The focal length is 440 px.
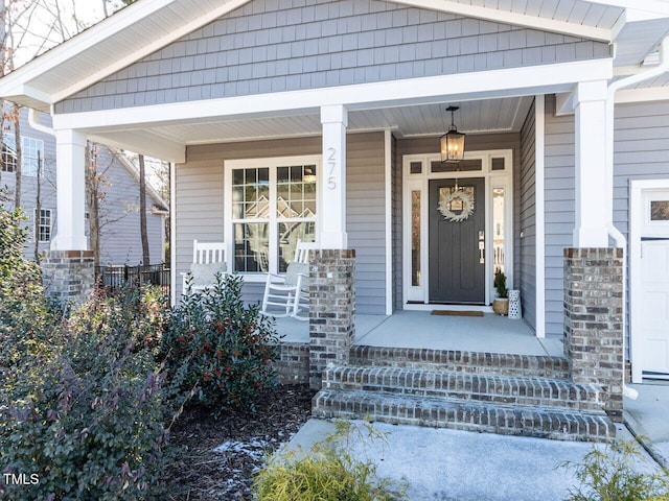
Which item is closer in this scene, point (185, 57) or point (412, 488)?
point (412, 488)

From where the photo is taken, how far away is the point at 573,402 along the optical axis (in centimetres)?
322

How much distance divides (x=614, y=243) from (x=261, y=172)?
4.56m

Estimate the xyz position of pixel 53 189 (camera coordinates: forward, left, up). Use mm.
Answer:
(12586, 8004, 1744)

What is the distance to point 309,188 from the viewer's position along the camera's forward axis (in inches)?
250

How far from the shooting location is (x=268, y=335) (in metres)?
3.92

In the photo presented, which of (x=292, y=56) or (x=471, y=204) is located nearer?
(x=292, y=56)

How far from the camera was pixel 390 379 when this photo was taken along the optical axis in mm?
3598

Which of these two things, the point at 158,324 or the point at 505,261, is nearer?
the point at 158,324

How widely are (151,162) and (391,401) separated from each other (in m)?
16.5

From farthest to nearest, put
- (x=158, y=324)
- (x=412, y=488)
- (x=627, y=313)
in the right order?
(x=627, y=313) → (x=158, y=324) → (x=412, y=488)

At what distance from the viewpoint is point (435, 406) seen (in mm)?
3330

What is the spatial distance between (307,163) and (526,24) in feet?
11.4

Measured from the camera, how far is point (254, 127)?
235 inches

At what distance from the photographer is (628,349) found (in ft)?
14.2

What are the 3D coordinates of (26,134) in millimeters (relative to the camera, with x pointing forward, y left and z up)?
(11812, 8240, 3120)

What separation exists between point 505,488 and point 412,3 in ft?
12.0

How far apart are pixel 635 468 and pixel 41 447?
3138mm

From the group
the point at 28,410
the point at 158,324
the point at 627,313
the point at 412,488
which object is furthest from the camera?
the point at 627,313

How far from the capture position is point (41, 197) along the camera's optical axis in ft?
40.8

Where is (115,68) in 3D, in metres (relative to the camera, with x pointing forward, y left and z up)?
(4.60, 2.28, 1.90)

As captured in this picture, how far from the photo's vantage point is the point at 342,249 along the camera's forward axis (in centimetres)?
391

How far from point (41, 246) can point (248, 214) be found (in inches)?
359
